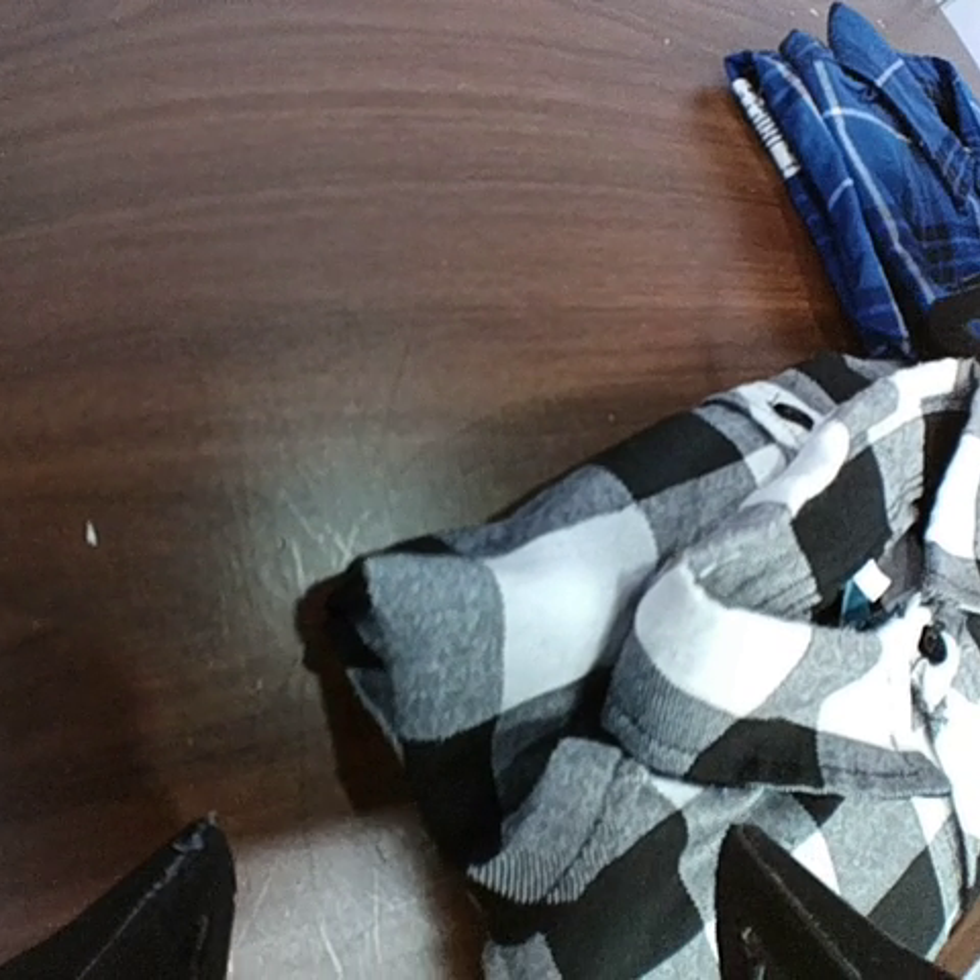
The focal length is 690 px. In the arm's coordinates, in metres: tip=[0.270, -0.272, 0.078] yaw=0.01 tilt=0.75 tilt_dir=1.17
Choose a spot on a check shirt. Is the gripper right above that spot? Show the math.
Check shirt: pixel (627, 668)
Where the gripper would land: (377, 796)
Error right in the image ≈ 0.039 m
Error up in the image ≈ 0.031 m
Image right, in the arm's axes = (cos(yaw), sin(yaw)) = (cos(0.01), sin(0.01)) = (1.000, 0.010)
Image up, in the arm's axes = (-sin(yaw), cos(yaw)) = (-0.010, 1.000)
Move = error right × image right + error up × image up = 0.039 × (1.000, 0.010) + 0.031 × (-0.010, 1.000) = (0.039, 0.031) m
Target = tip + move = (0.270, -0.272) + (0.039, 0.031) = (0.309, -0.241) m
Length of the move = √(0.039² + 0.031²) = 0.050 m
Lined up (within 0.02 m)? 0.050 ≥ 0.02, so no
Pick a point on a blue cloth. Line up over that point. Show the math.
Blue cloth: pixel (913, 199)
Where the gripper would land: (377, 796)
Error right in the image ≈ 0.209 m
Error up in the image ≈ 0.217 m
Image right, in the arm's axes = (cos(yaw), sin(yaw)) = (cos(0.01), sin(0.01)) = (1.000, 0.010)
Image up, in the arm's axes = (-sin(yaw), cos(yaw)) = (-0.010, 1.000)
Move = error right × image right + error up × image up = 0.209 × (1.000, 0.010) + 0.217 × (-0.010, 1.000) = (0.207, 0.219) m
Target = tip + move = (0.270, -0.272) + (0.207, 0.219) = (0.477, -0.053) m
Length of the move = √(0.207² + 0.219²) = 0.301 m
Already lined up (within 0.02 m)? 0.301 ≥ 0.02, so no
